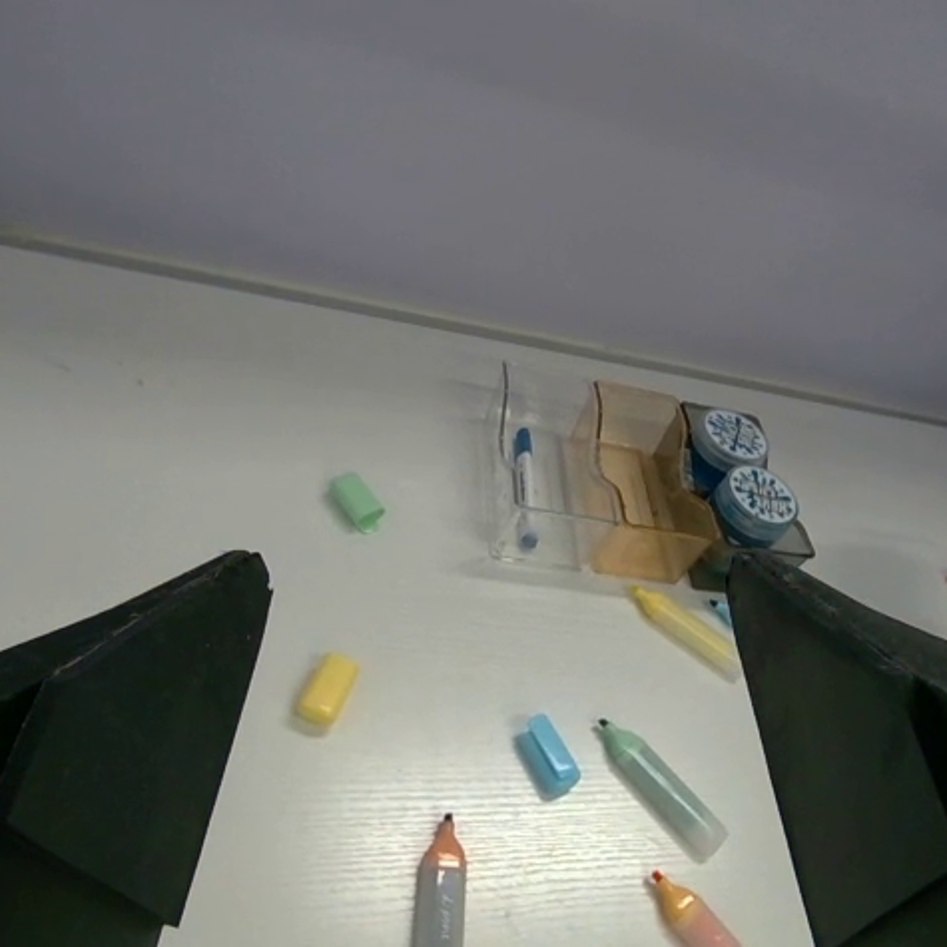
The depth of the pen located at <443, 872> is 40.8cm.
Width-wise, the round blue-white roll located at <756, 507> comes in at 6.2cm.
The camera sees the round blue-white roll located at <756, 507> at a depth of 60.2cm.
